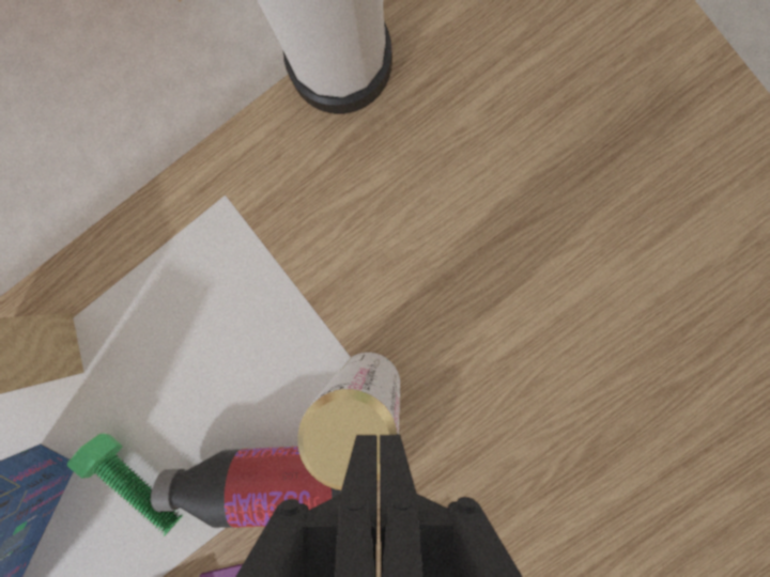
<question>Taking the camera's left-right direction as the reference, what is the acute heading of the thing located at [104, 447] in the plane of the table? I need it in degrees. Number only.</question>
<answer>40</answer>
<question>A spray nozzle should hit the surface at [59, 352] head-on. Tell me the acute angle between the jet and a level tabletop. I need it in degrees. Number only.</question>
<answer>0</answer>
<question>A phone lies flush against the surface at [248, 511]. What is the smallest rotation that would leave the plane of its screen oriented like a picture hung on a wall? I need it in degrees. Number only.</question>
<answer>79</answer>
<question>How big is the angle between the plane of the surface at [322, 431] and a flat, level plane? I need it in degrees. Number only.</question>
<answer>0</answer>
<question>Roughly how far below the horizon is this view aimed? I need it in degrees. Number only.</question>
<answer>87</answer>
